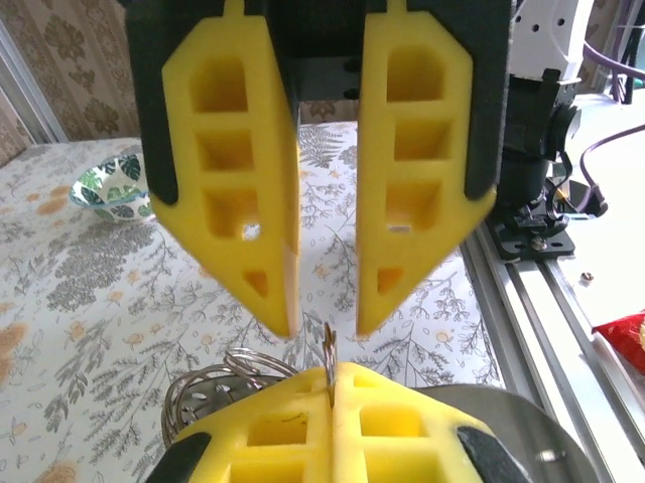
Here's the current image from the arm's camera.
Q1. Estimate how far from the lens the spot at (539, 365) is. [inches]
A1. 11.6in

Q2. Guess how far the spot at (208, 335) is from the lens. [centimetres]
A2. 34.8cm

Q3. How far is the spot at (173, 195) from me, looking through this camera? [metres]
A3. 0.075m

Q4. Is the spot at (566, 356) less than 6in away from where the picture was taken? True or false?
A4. false

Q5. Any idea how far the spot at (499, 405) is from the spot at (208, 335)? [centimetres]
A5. 23.9cm

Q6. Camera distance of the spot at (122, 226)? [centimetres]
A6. 49.0cm

